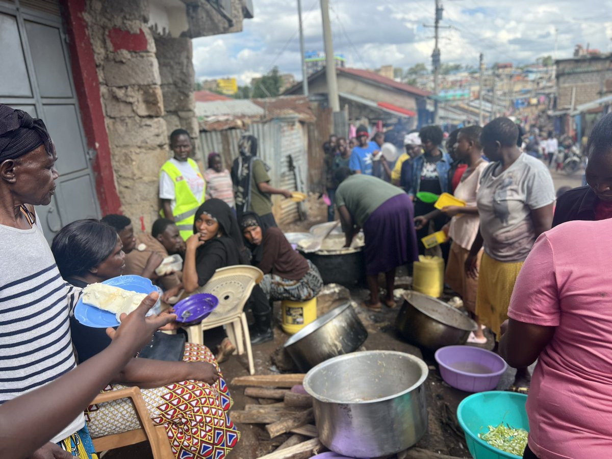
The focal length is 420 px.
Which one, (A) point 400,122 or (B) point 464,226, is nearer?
(B) point 464,226

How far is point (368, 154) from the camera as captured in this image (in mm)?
7910

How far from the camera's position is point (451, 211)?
420 centimetres

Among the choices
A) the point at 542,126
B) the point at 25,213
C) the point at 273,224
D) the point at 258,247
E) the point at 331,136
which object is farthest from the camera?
the point at 542,126

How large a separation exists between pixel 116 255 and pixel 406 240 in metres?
3.52

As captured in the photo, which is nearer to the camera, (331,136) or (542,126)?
(331,136)

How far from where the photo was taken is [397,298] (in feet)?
17.7

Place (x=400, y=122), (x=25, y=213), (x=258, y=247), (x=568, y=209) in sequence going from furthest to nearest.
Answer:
(x=400, y=122), (x=258, y=247), (x=568, y=209), (x=25, y=213)

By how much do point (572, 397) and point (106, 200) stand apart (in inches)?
158

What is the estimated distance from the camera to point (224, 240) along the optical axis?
3.72 meters

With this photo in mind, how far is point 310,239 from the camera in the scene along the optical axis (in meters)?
5.93

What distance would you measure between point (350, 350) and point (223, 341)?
3.83 ft

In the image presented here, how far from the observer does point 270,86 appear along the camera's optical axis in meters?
33.3

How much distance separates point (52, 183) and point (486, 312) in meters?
3.31

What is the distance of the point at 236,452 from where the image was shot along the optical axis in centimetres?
273

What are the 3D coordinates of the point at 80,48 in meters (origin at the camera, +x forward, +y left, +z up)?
(3.74, 2.00, 1.61)

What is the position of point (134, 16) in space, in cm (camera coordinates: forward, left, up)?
(404, 164, 204)

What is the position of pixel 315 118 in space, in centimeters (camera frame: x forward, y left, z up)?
(1249, -28, 330)

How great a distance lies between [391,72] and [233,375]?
156ft

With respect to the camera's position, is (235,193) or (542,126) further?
(542,126)

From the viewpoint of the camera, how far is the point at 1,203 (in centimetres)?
132

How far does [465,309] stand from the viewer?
4.92 m

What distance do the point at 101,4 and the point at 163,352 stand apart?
3.29 m
